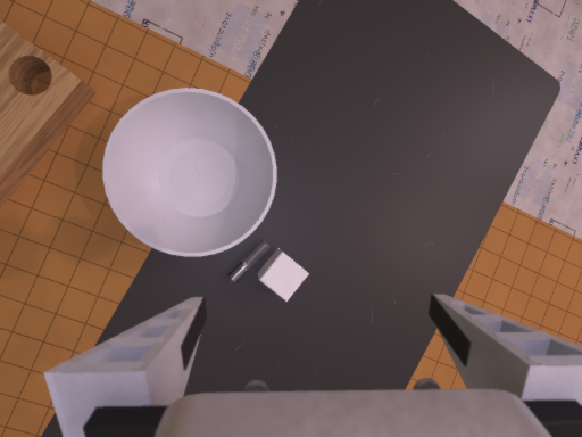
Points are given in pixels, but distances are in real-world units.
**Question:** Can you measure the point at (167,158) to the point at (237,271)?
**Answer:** About 11.3 cm

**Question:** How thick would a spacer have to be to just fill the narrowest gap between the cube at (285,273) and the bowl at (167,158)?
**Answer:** About 3.2 cm

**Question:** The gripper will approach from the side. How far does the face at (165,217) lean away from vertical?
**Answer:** About 46°

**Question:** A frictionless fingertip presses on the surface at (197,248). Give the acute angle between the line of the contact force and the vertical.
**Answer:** About 65°

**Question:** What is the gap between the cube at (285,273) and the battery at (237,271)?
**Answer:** About 0.6 cm

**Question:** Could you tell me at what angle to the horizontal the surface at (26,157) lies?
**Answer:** About 90°

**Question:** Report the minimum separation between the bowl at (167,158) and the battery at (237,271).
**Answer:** About 2.7 cm

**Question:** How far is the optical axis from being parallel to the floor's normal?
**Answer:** About 9°

